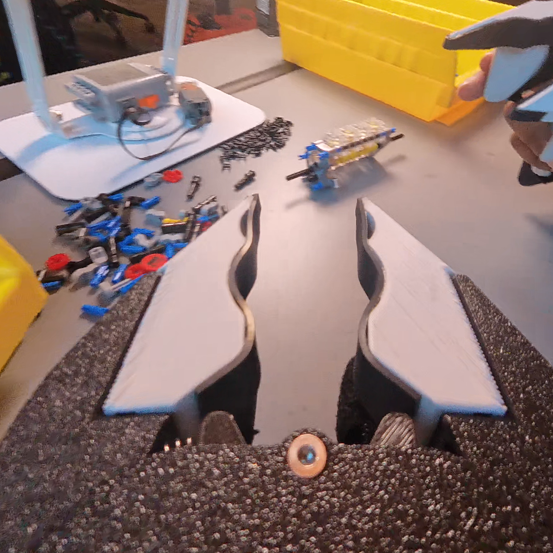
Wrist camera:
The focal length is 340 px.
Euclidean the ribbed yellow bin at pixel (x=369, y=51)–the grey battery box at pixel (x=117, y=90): 11.4 inches
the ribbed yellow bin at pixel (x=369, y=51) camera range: 15.1 inches
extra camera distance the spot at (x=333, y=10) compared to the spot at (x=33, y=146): 2.5 inches
